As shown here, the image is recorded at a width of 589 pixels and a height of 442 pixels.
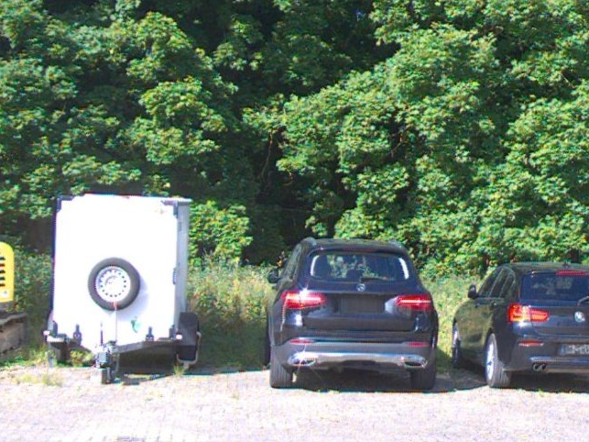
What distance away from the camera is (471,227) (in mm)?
29461

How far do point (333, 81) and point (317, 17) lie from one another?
19.1 ft

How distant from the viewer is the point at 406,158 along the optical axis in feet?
120

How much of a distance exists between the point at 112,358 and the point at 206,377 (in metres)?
1.39

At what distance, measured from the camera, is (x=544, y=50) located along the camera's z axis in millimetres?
32032

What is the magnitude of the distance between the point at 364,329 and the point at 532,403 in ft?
6.50

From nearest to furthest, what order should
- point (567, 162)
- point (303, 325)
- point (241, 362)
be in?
point (303, 325), point (241, 362), point (567, 162)

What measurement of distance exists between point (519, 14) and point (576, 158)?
2936 mm

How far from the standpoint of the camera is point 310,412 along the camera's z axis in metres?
14.6

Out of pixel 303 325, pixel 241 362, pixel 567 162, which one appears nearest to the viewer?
pixel 303 325

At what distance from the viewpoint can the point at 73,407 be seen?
48.6 ft

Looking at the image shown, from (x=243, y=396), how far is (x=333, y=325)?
4.04 feet

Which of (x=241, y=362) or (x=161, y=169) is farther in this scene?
(x=161, y=169)

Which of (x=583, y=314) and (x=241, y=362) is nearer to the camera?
(x=583, y=314)

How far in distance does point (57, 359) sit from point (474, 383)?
5.12 metres

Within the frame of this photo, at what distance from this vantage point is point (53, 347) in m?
18.8

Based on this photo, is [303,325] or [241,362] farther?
[241,362]

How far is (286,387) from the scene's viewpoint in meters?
16.7

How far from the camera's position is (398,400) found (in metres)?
15.5

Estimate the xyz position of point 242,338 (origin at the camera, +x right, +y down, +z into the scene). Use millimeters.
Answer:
(-721, 1594, 21259)

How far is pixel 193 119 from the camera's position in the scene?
96.3ft

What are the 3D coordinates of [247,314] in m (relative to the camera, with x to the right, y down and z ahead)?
(-0.68, 1.31, 22.19)

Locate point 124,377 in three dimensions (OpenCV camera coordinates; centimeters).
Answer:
(-195, 174, 1760)
